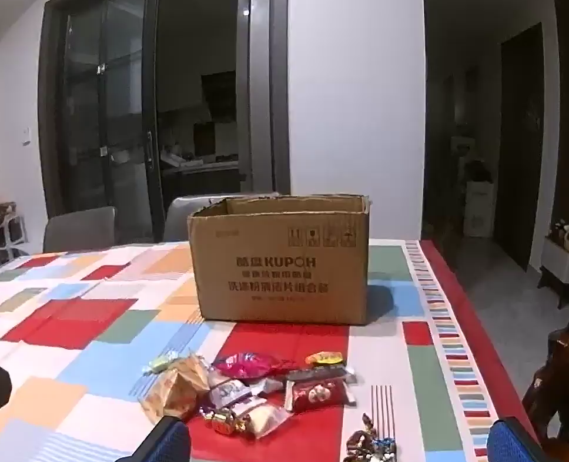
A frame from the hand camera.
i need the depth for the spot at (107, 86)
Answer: 182.0 centimetres
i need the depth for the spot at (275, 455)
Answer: 25.8 centimetres
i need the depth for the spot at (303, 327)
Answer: 47.0 centimetres
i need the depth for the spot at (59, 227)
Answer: 113.5 centimetres
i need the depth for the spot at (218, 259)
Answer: 47.2 centimetres
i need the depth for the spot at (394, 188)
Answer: 156.3 centimetres
